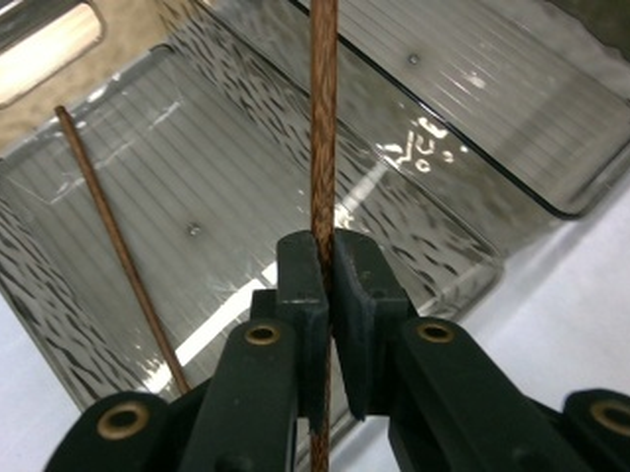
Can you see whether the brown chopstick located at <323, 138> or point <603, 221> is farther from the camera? Looks like point <603, 221>.
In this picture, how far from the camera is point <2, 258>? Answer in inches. I'd say 7.1 inches.
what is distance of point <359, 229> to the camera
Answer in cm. I'd say 25.2 centimeters.
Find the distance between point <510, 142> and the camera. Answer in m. Its depth is about 0.274 meters.
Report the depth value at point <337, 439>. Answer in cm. 21.5 centimeters or so.
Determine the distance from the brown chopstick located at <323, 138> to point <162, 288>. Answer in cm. My estimate is 18.0 centimeters.
